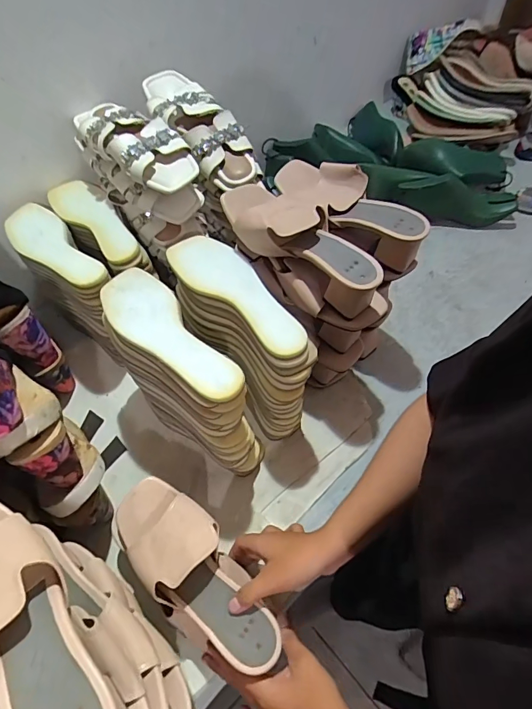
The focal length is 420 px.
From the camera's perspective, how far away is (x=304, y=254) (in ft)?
1.66

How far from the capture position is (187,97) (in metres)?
0.64

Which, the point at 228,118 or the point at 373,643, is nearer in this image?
the point at 228,118

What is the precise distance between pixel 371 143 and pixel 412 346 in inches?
21.05

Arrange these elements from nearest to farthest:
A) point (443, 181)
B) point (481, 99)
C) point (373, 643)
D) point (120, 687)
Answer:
1. point (120, 687)
2. point (443, 181)
3. point (481, 99)
4. point (373, 643)

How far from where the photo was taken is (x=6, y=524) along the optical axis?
336 millimetres

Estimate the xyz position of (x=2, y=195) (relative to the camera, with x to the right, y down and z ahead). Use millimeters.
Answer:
(-410, -247, 646)

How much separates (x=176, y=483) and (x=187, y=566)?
0.19 m

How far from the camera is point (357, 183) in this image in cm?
56.1

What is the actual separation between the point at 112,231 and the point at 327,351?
36.7 centimetres

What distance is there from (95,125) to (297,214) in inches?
13.14

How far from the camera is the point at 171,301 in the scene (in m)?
0.52

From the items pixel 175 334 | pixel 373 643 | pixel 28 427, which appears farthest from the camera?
pixel 373 643

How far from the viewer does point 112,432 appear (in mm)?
657

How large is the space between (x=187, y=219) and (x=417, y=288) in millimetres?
428

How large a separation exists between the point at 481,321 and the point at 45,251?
701 mm

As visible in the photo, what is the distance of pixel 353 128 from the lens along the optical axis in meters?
0.96

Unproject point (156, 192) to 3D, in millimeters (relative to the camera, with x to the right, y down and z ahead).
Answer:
(-153, -228, 584)

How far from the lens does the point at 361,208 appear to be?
0.54 m

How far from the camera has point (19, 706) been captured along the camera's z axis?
0.26 meters

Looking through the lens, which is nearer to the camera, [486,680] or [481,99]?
[486,680]

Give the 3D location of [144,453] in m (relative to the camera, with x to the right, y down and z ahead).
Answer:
(-0.189, 0.154, 0.644)

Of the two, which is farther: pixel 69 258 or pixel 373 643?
pixel 373 643
